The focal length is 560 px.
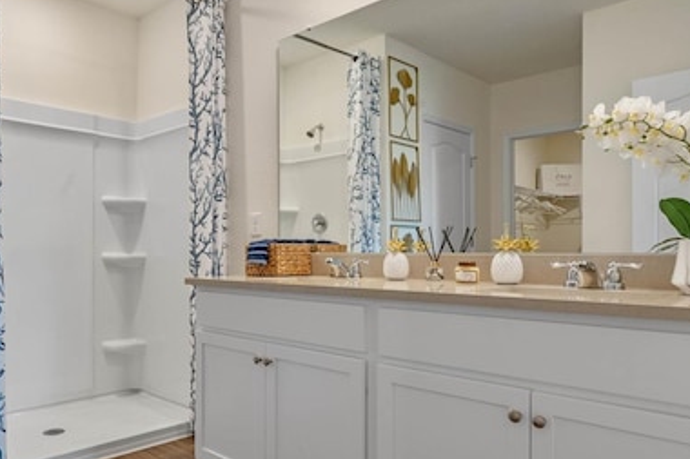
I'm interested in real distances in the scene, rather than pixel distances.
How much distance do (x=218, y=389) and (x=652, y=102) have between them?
1759 mm

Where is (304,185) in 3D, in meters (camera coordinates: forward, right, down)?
(2.72, -0.21, -0.21)

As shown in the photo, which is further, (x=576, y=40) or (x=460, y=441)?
(x=576, y=40)

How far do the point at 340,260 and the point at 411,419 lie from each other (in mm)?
996

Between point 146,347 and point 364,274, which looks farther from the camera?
point 146,347

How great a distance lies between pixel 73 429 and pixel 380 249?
6.19ft

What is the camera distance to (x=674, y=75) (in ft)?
5.99

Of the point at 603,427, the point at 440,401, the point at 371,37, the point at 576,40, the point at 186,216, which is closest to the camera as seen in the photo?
the point at 603,427

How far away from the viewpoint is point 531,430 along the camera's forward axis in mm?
1436

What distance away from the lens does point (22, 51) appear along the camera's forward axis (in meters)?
3.08

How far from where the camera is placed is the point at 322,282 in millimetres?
2074

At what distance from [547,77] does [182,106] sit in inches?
83.8

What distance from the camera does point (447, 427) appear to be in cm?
157

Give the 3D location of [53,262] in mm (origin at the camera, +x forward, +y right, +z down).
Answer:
(3207, -1809, 202)

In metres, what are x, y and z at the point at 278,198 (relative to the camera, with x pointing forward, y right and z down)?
(2.79, -0.35, -0.15)

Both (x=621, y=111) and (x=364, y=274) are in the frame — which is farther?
(x=364, y=274)

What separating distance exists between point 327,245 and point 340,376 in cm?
91

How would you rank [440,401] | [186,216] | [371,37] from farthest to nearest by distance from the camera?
[186,216] > [371,37] > [440,401]

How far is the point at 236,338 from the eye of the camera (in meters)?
2.12

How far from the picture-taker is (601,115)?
1.75m

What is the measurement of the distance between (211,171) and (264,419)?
1.38m

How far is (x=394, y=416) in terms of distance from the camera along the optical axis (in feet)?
5.48

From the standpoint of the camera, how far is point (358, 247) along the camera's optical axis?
8.27 feet
